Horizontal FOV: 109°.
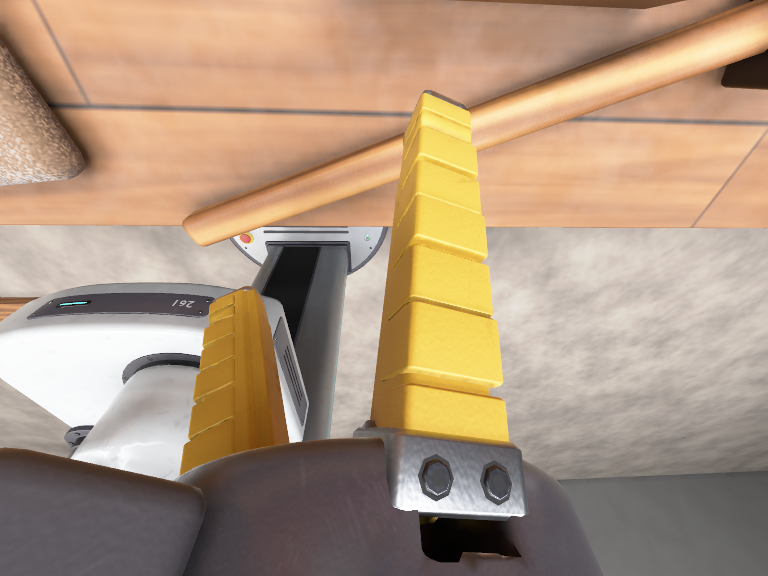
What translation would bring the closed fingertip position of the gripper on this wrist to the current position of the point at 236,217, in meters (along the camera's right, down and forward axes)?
(-0.123, -0.054, 0.101)

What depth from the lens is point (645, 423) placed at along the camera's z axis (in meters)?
2.562

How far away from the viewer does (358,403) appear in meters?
2.122

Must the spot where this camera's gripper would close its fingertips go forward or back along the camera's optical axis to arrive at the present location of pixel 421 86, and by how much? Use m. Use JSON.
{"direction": "forward", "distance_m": 0.073}

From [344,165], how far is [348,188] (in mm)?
18

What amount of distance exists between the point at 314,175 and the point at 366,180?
42 millimetres

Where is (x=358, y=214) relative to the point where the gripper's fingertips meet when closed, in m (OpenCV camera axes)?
(-0.019, -0.066, 0.136)

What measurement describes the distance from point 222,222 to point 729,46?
39.1 centimetres

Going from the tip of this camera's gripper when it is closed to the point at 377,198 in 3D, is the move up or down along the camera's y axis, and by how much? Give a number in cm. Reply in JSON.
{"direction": "up", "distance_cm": 7.9}

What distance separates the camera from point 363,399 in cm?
208.9

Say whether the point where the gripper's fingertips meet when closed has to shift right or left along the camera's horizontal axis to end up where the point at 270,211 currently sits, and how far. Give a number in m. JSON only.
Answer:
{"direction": "left", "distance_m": 0.092}

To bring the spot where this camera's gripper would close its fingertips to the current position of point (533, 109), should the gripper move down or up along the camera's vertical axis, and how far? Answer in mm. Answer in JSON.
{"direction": "up", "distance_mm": 122}

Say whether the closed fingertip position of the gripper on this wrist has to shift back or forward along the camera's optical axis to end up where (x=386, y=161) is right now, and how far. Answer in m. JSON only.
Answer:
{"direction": "forward", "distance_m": 0.078}

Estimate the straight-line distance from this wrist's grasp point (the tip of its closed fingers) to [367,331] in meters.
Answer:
1.509

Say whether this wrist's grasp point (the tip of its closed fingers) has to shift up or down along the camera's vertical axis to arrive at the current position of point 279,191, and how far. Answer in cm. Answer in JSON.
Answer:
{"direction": "up", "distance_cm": 7.3}

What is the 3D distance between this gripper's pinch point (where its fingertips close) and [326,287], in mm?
659

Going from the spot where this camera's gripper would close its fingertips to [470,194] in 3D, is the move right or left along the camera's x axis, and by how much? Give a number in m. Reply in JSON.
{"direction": "right", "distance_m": 0.027}

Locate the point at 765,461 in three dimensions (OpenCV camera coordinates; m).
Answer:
(4.660, 2.119, 3.373)

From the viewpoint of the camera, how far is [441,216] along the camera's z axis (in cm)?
5.8

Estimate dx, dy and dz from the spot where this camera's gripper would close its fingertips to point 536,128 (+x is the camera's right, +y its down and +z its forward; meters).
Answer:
(0.122, -0.114, 0.069)
